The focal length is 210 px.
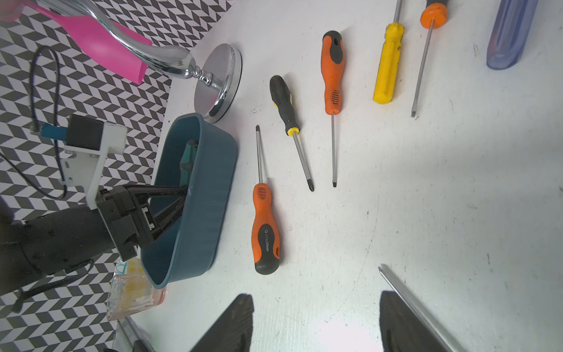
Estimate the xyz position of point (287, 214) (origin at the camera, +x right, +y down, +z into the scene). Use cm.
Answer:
(0.9, 4.2, 24.4)

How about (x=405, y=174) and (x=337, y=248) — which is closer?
(x=405, y=174)

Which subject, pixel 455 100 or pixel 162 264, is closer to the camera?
pixel 455 100

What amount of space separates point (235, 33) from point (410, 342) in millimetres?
509

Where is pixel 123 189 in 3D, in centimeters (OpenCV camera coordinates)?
(-17.7, 1.4, 25.6)

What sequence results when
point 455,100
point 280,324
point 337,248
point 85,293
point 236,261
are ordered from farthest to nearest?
point 85,293 > point 236,261 > point 280,324 > point 337,248 > point 455,100

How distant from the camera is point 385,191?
0.557 ft

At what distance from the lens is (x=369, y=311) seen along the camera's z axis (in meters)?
0.16

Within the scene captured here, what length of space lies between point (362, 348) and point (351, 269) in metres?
0.06

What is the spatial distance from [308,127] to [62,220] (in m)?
0.27

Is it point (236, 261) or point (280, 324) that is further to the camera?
point (236, 261)

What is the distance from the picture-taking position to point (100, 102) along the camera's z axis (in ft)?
2.00

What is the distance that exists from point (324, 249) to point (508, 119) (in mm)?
166

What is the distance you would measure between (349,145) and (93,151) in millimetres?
269

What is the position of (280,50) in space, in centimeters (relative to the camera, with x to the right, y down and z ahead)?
(0.1, -17.4, 31.6)

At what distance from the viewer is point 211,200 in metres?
0.31

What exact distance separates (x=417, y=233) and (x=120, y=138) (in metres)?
0.32

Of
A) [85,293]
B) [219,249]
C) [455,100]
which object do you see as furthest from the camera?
[85,293]

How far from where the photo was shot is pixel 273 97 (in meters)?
0.27

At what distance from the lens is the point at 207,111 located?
0.41m

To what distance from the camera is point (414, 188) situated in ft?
0.51

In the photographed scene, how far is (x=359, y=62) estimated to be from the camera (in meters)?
0.21

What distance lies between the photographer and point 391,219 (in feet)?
0.53
